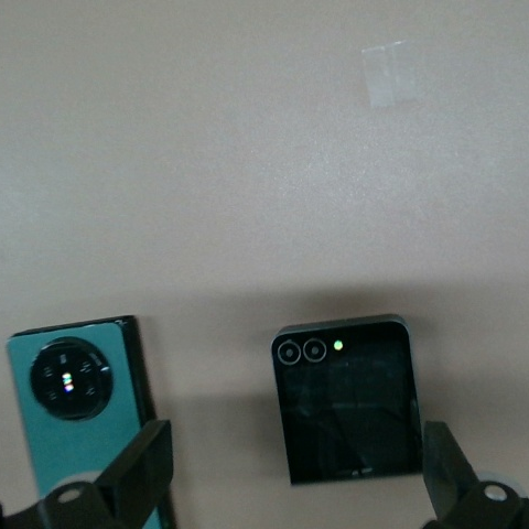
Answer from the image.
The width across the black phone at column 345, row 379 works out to 7.0 centimeters.
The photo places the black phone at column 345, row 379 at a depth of 21.6 centimeters.
